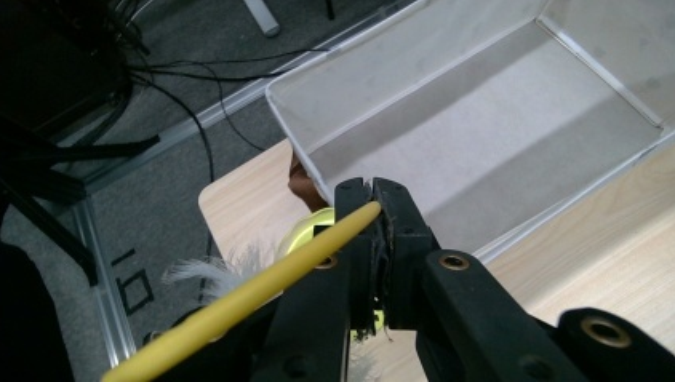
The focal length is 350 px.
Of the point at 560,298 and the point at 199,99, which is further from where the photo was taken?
the point at 199,99

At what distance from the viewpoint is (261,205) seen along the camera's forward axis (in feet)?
1.811

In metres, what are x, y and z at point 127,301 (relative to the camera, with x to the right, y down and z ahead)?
(-0.728, 0.382, 1.194)

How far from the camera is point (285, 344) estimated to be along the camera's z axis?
0.053m

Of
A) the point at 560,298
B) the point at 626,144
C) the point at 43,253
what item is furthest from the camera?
the point at 43,253

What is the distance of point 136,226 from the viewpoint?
1.281m

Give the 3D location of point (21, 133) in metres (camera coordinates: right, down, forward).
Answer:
(-1.043, -0.190, 1.138)

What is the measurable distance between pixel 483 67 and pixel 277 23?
114.8cm

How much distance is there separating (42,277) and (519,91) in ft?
5.315

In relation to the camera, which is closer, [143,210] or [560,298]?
[560,298]

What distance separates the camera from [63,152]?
118.7 cm

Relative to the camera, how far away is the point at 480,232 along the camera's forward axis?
486mm

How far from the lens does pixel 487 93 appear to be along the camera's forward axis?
55.0cm

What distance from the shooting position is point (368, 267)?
85mm

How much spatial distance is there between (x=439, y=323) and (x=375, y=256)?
0.89 inches

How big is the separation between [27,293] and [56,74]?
2.568ft

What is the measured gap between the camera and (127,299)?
1.195 m

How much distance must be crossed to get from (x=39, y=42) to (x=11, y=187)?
1.642ft

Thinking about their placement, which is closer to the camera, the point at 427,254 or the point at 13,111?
the point at 427,254

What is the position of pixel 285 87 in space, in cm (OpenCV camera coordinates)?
(-6.0, -12.0, 40.1)

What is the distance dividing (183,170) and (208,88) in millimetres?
367

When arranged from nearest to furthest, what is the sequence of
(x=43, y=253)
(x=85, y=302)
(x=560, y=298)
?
(x=560, y=298), (x=85, y=302), (x=43, y=253)

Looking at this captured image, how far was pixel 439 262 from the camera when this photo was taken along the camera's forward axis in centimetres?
7.3
